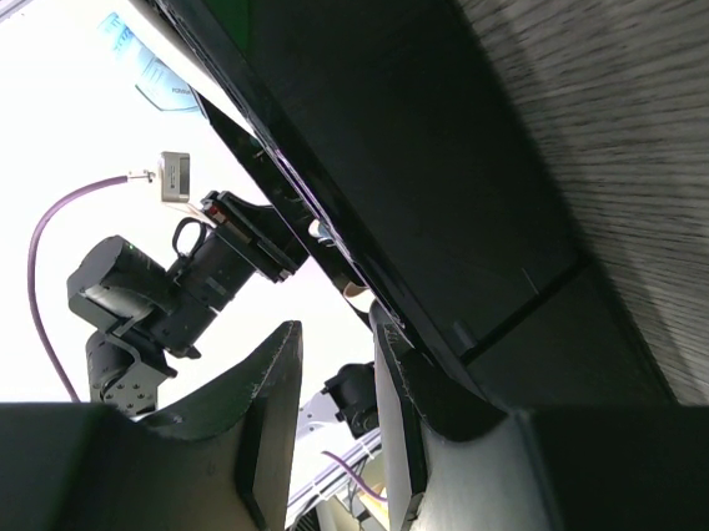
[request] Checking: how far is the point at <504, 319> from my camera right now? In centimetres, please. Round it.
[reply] Approximately 12 cm
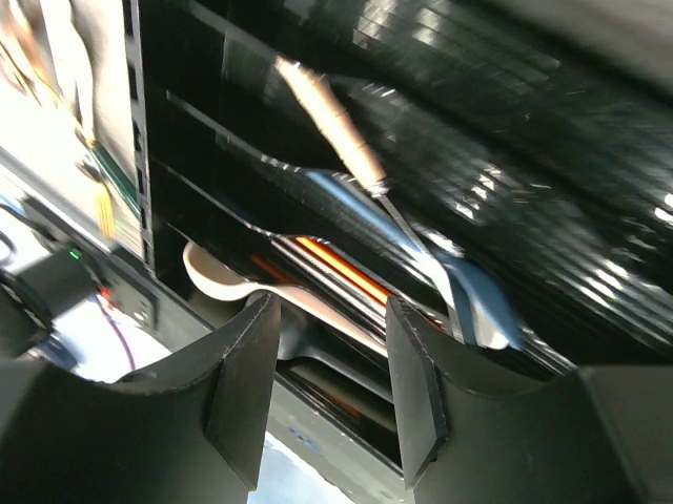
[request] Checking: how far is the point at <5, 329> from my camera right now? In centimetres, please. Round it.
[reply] Approximately 35 cm
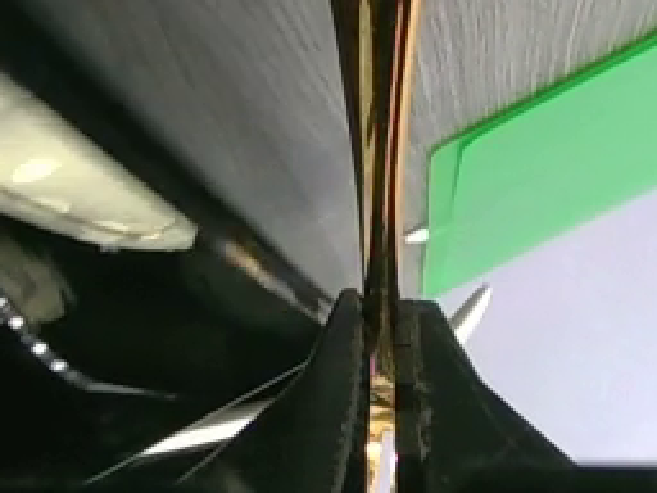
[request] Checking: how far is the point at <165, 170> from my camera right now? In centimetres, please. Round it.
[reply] Approximately 21 cm
